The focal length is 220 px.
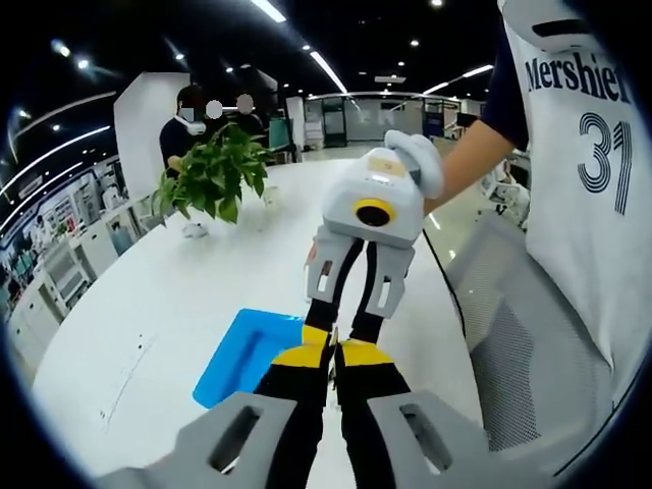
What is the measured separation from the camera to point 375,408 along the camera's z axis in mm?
50

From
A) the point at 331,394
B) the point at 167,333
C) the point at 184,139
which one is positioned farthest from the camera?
the point at 184,139

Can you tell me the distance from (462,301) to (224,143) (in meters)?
0.731

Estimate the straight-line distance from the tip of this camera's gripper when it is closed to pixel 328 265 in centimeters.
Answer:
7.3

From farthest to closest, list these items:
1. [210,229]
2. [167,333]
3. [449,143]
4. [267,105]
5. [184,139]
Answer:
[449,143], [267,105], [184,139], [210,229], [167,333]

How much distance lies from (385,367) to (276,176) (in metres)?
1.357

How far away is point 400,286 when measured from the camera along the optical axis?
0.163m

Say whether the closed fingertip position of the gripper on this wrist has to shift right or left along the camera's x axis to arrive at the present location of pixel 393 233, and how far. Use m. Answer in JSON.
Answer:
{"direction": "right", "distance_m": 0.043}

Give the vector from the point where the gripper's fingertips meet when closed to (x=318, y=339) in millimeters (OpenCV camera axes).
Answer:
(-12, 12, 35)

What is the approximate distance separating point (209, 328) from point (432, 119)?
6.905 meters

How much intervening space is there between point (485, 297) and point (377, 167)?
34.1 cm

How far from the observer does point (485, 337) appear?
269 mm

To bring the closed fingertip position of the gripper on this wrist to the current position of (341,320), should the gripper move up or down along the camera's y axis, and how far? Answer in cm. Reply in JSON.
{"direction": "down", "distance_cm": 6.5}

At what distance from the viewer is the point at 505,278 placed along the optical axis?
268mm

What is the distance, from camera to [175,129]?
3.183 ft

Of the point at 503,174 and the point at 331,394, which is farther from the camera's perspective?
the point at 503,174

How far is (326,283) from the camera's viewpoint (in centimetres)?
16.9

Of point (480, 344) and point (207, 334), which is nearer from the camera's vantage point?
point (480, 344)

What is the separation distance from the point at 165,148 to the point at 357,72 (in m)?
5.272

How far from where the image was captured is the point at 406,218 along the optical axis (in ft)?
0.439

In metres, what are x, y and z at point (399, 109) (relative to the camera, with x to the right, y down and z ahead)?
(2.087, -4.072, 5.253)

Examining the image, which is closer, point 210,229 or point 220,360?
point 220,360

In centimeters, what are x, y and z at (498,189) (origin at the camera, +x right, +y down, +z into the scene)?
(176.6, -58.3, 168.5)

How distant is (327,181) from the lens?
1.048 meters

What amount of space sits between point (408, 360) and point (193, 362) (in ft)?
1.124

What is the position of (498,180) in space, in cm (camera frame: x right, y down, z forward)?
(176.6, -67.9, 166.2)

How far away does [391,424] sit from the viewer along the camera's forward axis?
42mm
